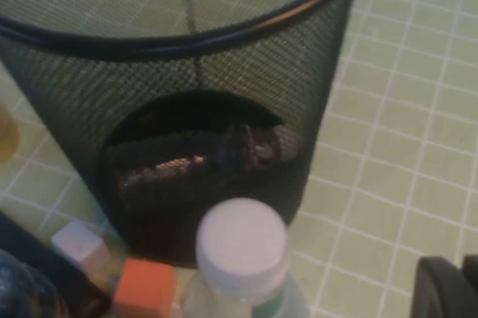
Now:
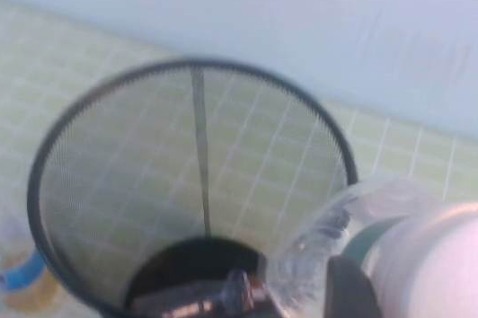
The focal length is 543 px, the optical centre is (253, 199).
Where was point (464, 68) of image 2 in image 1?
out of view
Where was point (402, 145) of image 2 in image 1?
[443, 3]
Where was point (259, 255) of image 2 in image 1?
[264, 110]
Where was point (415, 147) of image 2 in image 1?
[458, 5]
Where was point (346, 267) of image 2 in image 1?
on the gripper
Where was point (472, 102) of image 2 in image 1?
out of view
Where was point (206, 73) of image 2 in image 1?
out of view
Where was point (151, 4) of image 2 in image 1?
out of view
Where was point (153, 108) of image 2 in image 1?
out of view
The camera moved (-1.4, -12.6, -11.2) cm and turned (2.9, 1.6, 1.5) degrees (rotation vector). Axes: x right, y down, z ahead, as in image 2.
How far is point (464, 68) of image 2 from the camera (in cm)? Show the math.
Match in image 1: out of view, so can't triangulate
Depth ≈ 69.2 cm
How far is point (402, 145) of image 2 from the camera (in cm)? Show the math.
Match in image 1: (443, 3)
Lens distortion: small
Corrected for the turn = (443, 3) rotated by (-2.9, -1.6, -1.5) degrees = (418, 31)
Parallax in y = 31 - 145 = -114 px
Pixels from centre = 31 - 199 = -168 px
Depth = (focal length × move down - pixels from centre × move ahead) / parallax = (543 × (-12.6) - (-168) × (-11.2)) / (-114) = (-6841.8 - 1881.6) / (-114) = -8723.4 / (-114) = 76.5 cm
